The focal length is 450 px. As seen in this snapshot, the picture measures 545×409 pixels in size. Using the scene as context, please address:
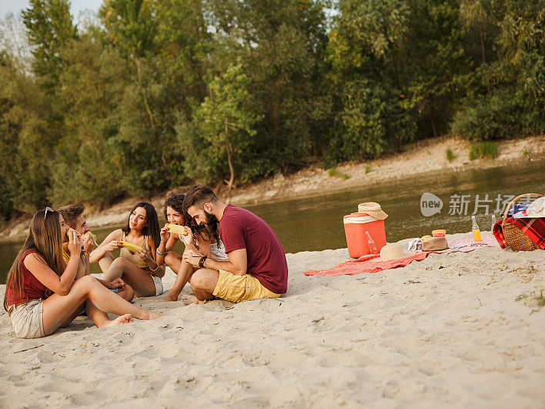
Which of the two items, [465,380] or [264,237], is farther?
[264,237]

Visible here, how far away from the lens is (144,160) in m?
25.7

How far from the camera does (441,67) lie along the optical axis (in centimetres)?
2413

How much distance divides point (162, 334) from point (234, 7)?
22.2 metres

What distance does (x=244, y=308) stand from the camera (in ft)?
15.1

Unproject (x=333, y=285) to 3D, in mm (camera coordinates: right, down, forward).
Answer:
(695, 920, 5109)

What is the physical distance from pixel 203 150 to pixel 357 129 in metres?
7.94

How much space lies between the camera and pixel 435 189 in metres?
14.4

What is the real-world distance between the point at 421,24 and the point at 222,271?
23.0 meters

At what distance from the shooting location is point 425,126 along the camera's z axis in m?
26.7

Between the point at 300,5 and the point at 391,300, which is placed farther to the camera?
the point at 300,5

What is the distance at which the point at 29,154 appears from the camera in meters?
28.6

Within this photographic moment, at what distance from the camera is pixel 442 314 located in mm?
3453

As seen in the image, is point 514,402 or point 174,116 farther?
point 174,116

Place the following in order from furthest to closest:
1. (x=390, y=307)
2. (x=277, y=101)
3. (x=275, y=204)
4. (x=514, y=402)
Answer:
(x=277, y=101) → (x=275, y=204) → (x=390, y=307) → (x=514, y=402)

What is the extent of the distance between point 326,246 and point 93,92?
2213 cm

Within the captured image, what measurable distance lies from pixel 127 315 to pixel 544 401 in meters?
3.67

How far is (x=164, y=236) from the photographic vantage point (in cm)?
561

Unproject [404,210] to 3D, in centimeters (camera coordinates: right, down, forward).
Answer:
(336, 16, 1147)

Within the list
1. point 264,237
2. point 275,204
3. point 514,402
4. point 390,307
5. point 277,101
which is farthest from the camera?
point 277,101

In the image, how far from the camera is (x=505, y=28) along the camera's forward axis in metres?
18.8

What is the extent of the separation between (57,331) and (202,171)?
62.0ft

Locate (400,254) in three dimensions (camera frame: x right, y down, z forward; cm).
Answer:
(169, 66, 594)
